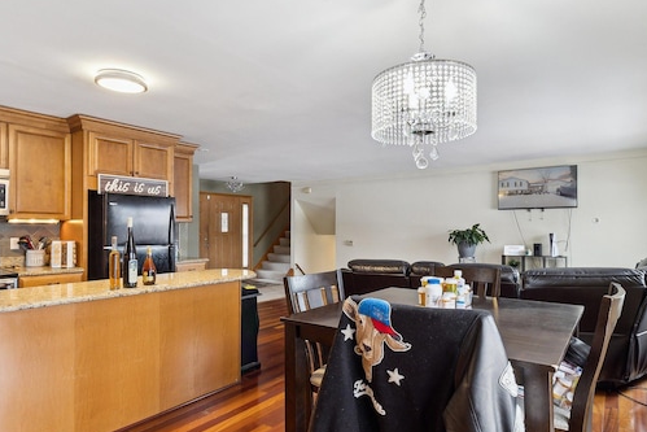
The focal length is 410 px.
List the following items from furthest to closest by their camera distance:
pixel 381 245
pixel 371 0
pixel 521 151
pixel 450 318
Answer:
pixel 381 245
pixel 521 151
pixel 371 0
pixel 450 318

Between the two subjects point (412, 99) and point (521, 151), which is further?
point (521, 151)

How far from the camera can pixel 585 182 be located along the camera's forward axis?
19.1ft

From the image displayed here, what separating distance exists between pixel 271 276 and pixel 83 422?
708cm

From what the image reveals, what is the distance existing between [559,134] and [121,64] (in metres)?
4.34

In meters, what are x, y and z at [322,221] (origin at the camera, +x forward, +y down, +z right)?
(9.29, 0.13, -0.03)

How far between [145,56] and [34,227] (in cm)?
260

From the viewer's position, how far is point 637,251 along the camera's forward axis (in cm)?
548

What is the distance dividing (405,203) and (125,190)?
493cm

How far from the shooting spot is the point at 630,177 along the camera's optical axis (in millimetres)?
5514

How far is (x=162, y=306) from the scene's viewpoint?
2569mm

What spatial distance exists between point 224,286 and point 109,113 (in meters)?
1.98

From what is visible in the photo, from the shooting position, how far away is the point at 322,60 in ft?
8.43

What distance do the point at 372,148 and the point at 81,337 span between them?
400 centimetres

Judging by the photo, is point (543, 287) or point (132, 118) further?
point (132, 118)

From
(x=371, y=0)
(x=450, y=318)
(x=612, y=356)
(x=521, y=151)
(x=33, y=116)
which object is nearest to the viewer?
(x=450, y=318)

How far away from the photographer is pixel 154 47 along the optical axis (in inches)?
94.0

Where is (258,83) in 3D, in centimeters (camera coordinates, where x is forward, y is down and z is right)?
(298, -96, -47)

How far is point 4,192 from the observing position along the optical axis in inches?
138

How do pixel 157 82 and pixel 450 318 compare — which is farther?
pixel 157 82

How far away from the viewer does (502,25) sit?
2.16 m

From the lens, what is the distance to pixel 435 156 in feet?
8.20

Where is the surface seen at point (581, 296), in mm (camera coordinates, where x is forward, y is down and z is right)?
(2914, 581, 1855)
